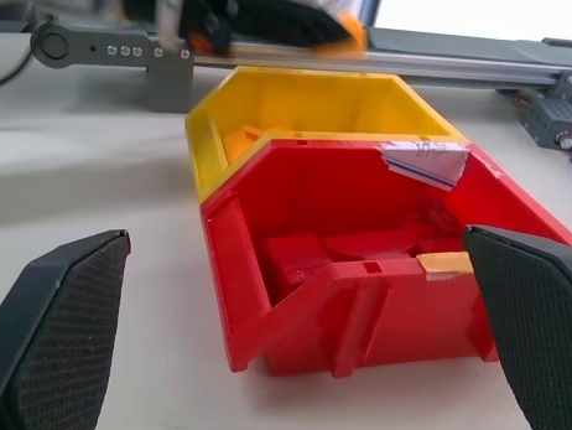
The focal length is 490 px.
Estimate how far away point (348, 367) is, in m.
0.227
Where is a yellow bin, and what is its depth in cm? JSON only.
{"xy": [261, 103], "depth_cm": 38.6}
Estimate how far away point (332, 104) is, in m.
0.403
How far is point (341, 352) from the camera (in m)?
0.219
